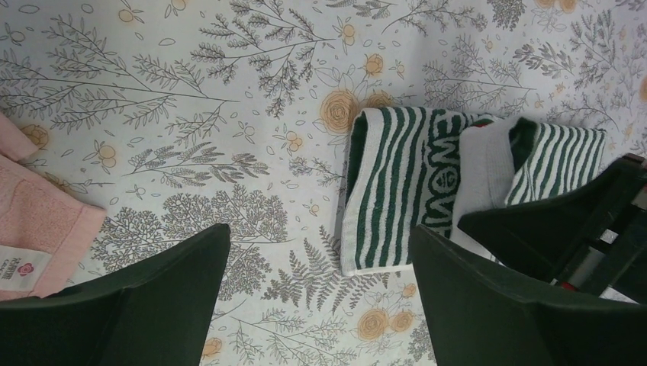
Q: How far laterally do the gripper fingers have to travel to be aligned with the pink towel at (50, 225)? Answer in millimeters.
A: Approximately 193 millimetres to the left.
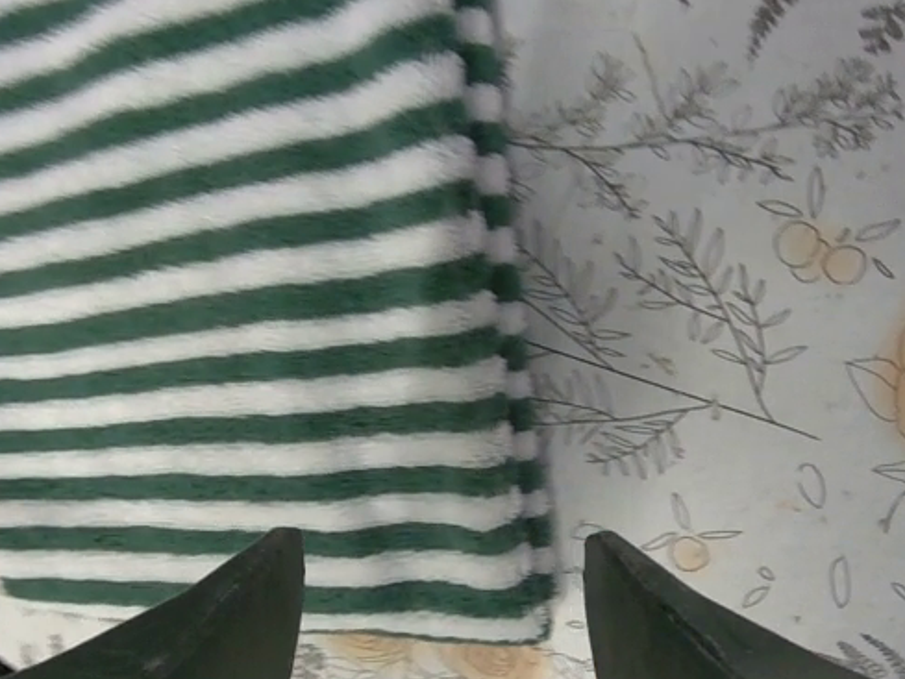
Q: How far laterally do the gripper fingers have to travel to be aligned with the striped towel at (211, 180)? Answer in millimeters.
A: Approximately 58 millimetres to the left.
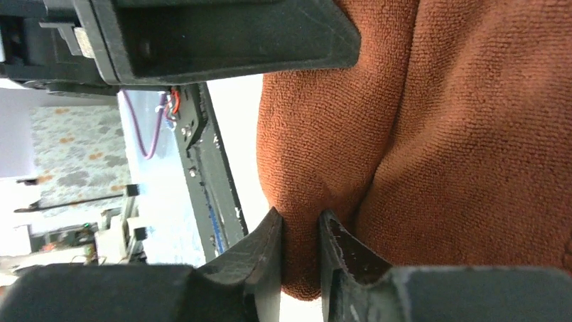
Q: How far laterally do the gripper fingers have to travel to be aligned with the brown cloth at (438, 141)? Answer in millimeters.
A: Approximately 48 millimetres to the right.
